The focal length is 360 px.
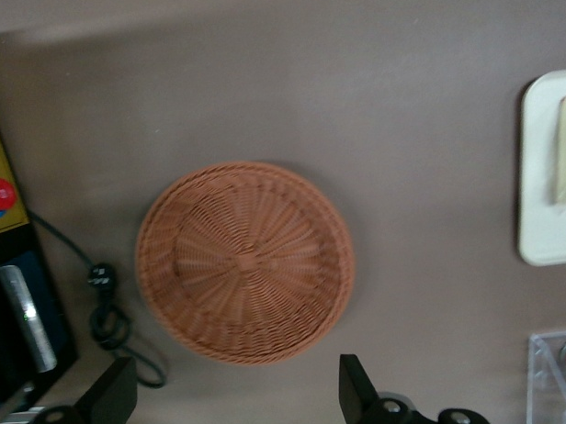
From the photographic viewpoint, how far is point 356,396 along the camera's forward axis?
118 millimetres

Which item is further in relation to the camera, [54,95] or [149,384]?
[149,384]

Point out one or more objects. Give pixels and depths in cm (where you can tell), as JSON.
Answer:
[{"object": "tray", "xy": [543, 214], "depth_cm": 50.3}, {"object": "empty basket", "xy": [244, 262], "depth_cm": 52.3}, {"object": "black cable", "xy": [107, 315]}]

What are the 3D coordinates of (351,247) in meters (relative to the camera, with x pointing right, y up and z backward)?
(0.091, -0.047, -0.473)

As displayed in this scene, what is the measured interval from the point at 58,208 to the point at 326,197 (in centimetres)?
39.2

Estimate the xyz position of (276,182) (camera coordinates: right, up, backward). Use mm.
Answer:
(-9, 39, -470)

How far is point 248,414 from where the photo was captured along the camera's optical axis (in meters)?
0.59

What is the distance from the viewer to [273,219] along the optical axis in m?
0.51

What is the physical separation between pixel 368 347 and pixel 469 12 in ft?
1.62

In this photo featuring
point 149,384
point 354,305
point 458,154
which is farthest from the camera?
point 149,384

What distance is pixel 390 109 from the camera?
0.48 metres

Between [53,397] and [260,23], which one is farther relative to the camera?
[53,397]

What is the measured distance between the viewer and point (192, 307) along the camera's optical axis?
1.742 ft

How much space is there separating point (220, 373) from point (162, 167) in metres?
0.34

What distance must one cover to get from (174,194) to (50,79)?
0.23 m

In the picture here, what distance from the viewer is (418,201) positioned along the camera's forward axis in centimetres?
50.7

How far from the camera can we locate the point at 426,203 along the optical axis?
50.7 centimetres

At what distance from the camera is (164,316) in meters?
0.50
